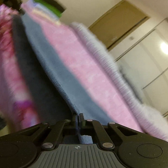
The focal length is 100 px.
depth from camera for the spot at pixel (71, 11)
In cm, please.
approx. 157.9 centimetres
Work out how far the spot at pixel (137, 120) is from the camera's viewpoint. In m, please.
approx. 0.727 metres
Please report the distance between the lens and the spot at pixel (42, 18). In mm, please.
approx. 614 millimetres
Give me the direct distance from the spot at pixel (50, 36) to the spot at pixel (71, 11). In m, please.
approx. 1.572 metres
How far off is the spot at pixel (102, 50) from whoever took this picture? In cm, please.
approx. 95.7 centimetres
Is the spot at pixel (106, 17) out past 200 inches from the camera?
no
